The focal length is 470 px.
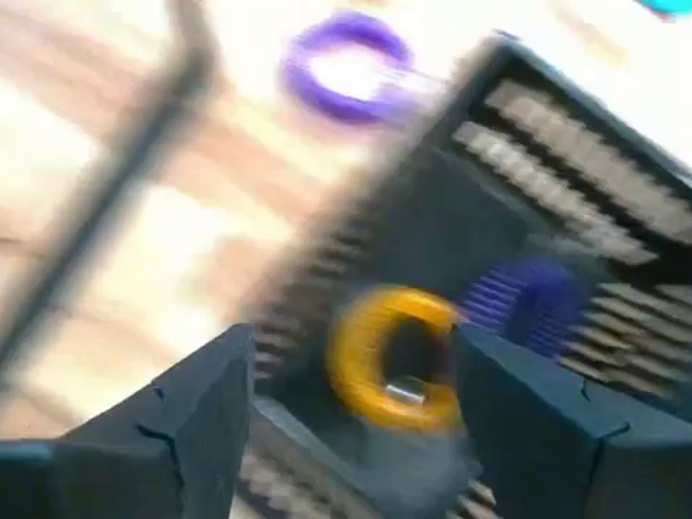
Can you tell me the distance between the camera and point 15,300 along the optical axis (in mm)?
173

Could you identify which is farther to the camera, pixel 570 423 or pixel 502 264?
pixel 502 264

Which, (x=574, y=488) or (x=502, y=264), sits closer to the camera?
(x=574, y=488)

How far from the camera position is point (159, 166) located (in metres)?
0.187

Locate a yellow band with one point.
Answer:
(394,358)

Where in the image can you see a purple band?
[535,302]

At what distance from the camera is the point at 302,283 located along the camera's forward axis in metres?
0.178

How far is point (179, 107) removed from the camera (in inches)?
7.54

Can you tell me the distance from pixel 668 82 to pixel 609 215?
0.273ft

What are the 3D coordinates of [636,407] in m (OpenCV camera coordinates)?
(0.041, 0.021, 0.068)

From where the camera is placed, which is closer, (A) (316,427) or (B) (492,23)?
(A) (316,427)

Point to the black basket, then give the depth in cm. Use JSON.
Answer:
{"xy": [568, 274], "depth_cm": 19.2}

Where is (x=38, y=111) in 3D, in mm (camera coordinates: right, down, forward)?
(-129, -62, 187)

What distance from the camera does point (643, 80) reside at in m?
0.211

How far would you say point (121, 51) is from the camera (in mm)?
194

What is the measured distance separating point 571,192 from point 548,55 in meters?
0.071

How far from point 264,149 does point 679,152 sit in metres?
0.177

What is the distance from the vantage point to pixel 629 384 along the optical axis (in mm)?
165

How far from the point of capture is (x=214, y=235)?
185 mm

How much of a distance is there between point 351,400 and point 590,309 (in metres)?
0.101
